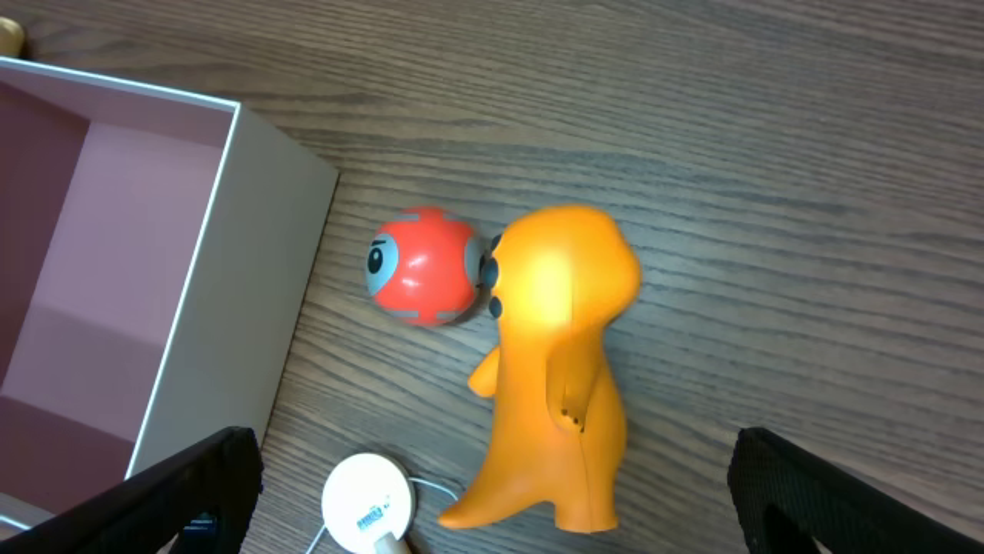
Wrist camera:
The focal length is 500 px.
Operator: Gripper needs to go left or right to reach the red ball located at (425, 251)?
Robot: It's left for the red ball located at (425, 251).
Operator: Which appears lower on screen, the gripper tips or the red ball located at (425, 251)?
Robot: In the picture, the gripper tips appear lower than the red ball located at (425, 251).
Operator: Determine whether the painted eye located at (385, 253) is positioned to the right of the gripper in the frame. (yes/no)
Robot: no
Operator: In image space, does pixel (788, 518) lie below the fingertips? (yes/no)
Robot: Yes.
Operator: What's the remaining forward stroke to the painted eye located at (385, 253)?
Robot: 139 millimetres or so.
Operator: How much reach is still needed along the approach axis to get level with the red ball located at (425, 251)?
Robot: About 138 millimetres.
